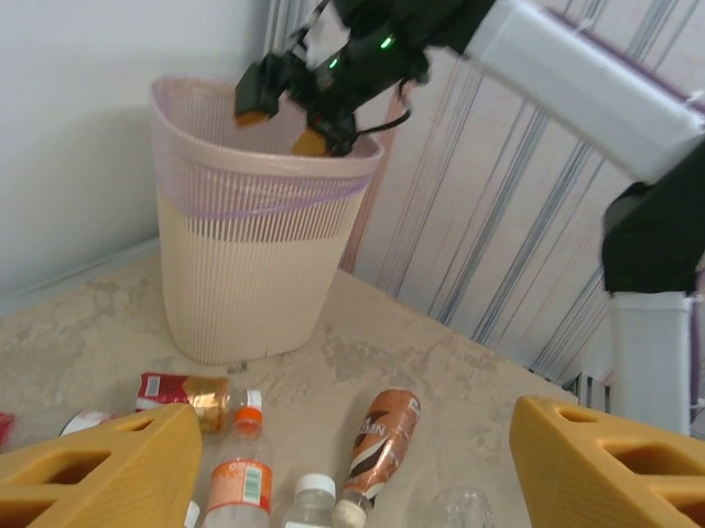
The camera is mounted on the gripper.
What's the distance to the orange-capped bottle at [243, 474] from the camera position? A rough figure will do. 0.39m
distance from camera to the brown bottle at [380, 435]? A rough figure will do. 0.47m
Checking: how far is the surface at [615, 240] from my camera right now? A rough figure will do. 0.33m
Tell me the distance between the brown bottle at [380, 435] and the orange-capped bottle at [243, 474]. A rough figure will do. 0.15m
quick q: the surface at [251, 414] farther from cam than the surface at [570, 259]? No
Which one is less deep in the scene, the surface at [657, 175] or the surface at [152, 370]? The surface at [657, 175]
